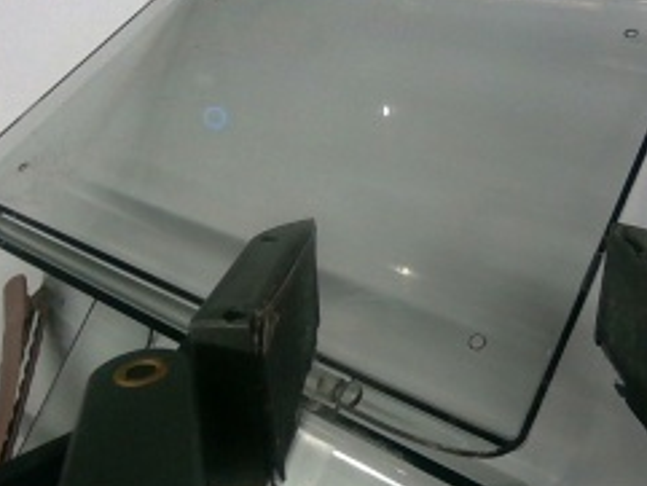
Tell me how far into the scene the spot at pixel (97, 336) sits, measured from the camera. approx. 167 mm
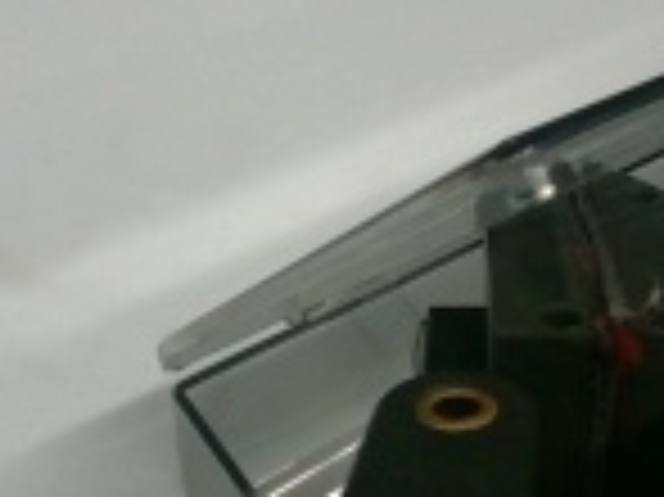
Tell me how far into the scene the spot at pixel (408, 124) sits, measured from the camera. approx. 311 mm
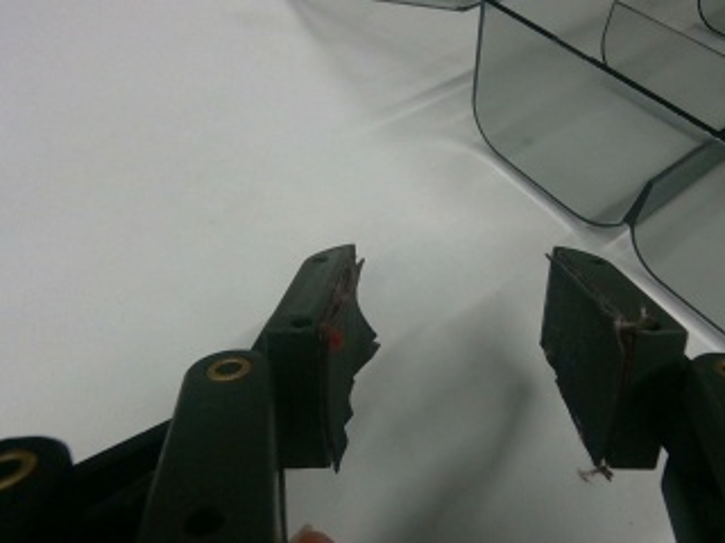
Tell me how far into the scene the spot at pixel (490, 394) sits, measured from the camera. approx. 111 mm
